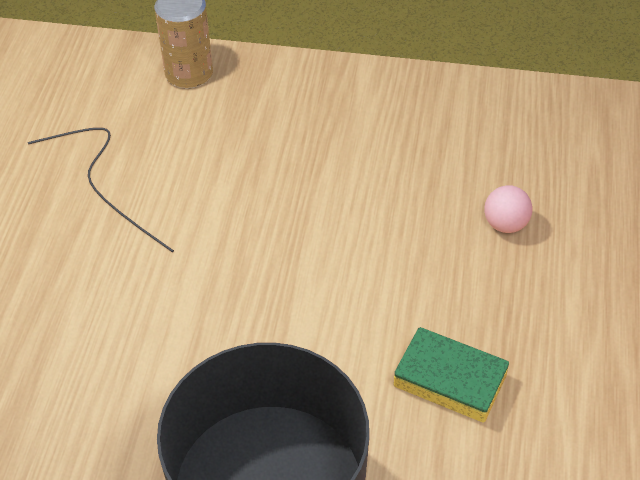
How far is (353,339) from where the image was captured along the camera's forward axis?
1283 millimetres

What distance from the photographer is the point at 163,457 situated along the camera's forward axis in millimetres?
1078

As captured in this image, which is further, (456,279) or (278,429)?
(456,279)

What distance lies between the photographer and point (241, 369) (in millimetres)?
1165

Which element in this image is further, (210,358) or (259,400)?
(259,400)

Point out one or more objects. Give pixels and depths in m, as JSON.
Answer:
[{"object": "can", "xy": [184, 42], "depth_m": 1.485}]

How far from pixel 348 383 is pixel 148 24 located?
1691mm

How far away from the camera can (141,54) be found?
1.598 meters

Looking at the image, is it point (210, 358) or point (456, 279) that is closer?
point (210, 358)

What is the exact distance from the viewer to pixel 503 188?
135.4 cm

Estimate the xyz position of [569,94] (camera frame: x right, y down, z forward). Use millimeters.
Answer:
(334, -195, 1535)

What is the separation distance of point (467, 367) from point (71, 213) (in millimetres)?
526

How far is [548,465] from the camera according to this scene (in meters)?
1.179

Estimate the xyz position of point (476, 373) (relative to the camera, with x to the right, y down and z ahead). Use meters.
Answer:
(0.167, 0.142, 1.220)

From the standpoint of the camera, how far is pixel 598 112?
59.55 inches

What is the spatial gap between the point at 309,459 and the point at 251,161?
0.437 meters

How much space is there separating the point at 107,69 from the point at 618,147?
694 millimetres

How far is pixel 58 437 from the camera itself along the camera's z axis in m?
1.206
